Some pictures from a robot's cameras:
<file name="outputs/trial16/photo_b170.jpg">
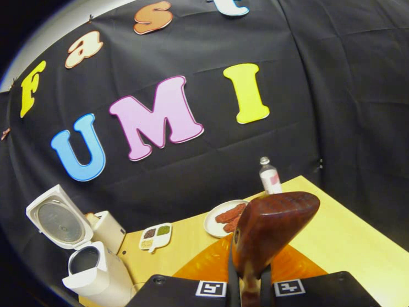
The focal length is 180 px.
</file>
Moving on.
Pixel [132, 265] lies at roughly 51 centimetres from the camera.
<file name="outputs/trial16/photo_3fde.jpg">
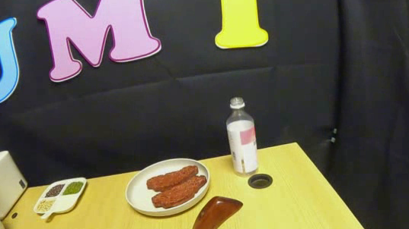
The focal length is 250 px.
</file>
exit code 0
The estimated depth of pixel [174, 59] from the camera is 68 centimetres.
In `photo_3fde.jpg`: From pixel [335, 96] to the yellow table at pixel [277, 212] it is 60 centimetres.
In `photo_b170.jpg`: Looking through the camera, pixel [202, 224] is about 63 centimetres away.
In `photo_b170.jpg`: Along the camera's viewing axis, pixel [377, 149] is 48 centimetres out.
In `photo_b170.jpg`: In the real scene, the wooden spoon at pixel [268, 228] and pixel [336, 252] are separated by 42 centimetres, point to point.
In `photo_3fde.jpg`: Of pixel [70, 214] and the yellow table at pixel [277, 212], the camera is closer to the yellow table at pixel [277, 212].
